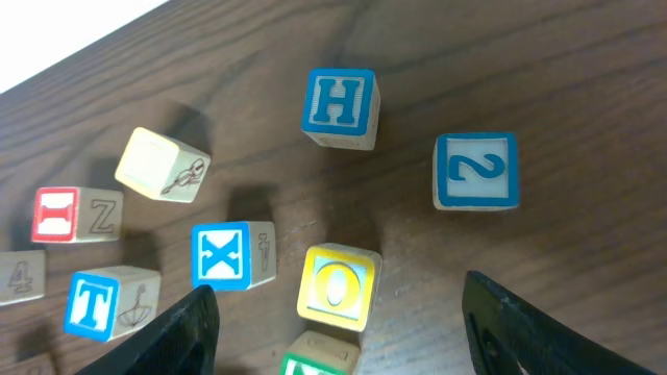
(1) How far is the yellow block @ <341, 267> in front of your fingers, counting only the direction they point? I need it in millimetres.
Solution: Looks like 45 mm.
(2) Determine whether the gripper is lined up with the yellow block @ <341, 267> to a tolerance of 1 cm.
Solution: nope
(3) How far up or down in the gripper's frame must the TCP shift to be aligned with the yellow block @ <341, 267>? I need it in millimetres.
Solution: Move the gripper 20 mm down.
